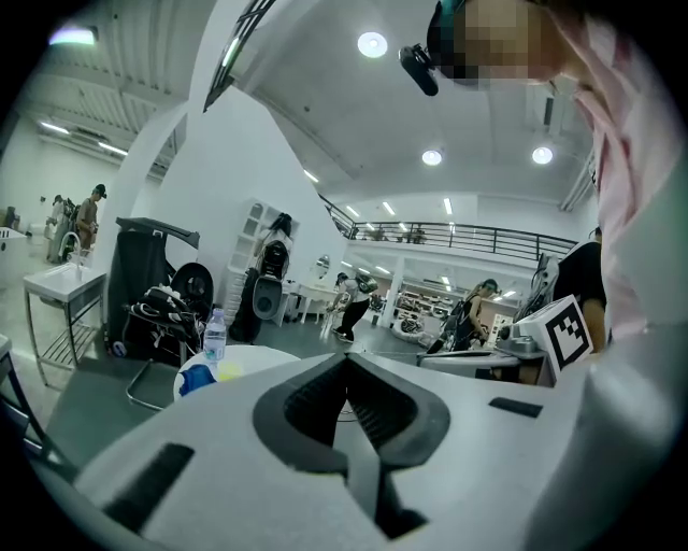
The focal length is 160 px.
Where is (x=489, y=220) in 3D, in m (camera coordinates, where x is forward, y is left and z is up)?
(4.278, -5.012, 1.861)

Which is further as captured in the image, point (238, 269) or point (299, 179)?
point (299, 179)

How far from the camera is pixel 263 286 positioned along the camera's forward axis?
5.100ft

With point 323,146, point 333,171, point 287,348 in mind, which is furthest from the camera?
point 333,171

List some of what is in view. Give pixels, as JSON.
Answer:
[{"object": "blue cup", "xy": [196, 378]}]

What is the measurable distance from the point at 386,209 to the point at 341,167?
2.542 metres

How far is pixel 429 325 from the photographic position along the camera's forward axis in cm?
300.4

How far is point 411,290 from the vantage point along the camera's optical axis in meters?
5.703

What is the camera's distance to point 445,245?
13.670 feet

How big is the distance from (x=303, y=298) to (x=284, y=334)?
2.984 feet

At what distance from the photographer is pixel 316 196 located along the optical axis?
127.65 inches

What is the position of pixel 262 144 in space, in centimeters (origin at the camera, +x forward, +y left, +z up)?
(215.6, 137.5, 221.4)

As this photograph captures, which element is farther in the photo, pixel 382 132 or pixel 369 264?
pixel 369 264

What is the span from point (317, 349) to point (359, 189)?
20.791 feet

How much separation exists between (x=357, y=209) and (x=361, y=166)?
1.910 m

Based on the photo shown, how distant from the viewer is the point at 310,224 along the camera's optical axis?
3.232 meters

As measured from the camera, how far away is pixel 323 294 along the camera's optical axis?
11.288 ft

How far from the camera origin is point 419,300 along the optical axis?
4804 millimetres
